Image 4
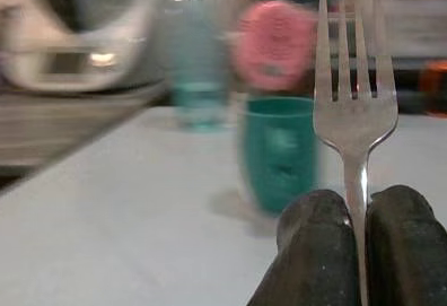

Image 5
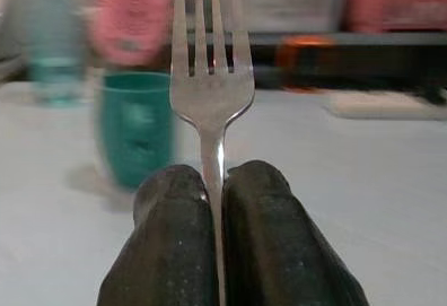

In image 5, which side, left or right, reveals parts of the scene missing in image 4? right
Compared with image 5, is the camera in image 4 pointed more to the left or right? left
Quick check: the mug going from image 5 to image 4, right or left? right
